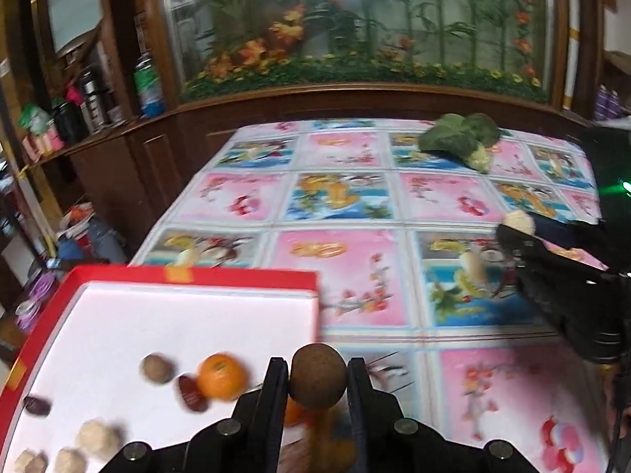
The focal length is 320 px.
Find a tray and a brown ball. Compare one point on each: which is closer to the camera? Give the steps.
Tray: pixel (105, 318), depth: about 24.7 cm
Brown ball: pixel (319, 369), depth: about 11.0 cm
Compare the depths: 11.0 < 24.7
Closer to the camera: brown ball
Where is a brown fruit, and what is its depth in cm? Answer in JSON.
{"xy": [193, 399], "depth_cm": 17.9}
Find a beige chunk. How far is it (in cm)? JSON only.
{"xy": [74, 459], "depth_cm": 14.1}
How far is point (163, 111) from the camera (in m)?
1.146
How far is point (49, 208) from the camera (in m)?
1.405
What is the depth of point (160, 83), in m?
1.059
